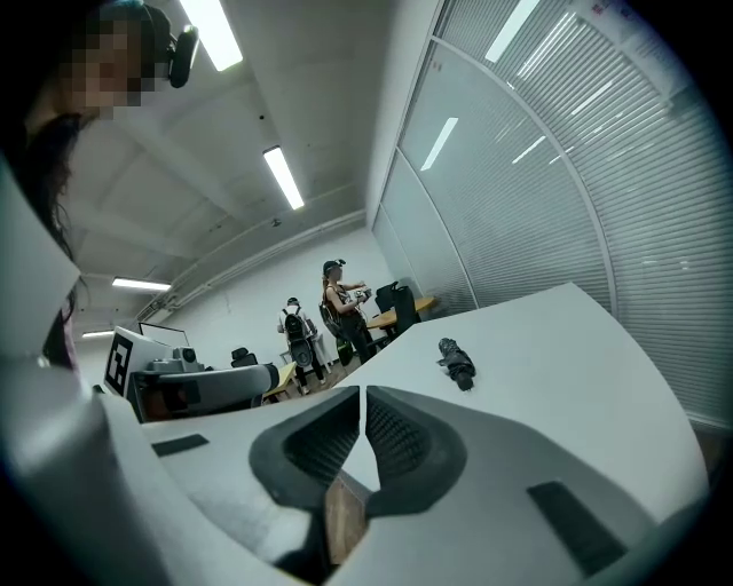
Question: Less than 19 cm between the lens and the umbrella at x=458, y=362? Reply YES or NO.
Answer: NO

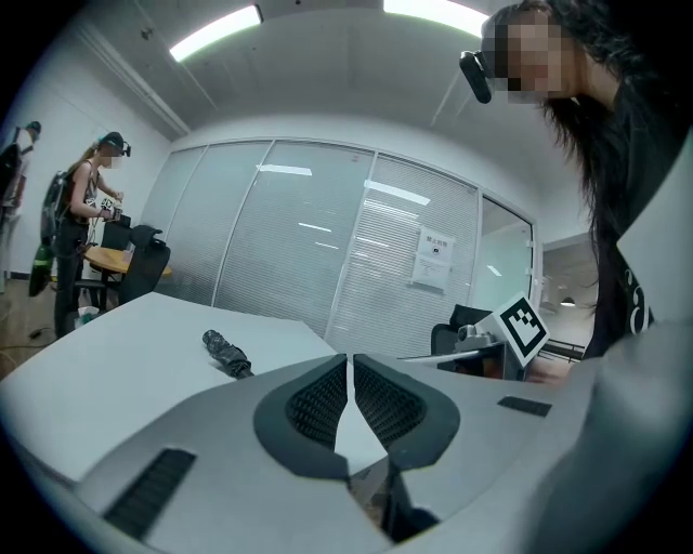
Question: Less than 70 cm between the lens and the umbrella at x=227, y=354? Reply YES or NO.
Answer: YES

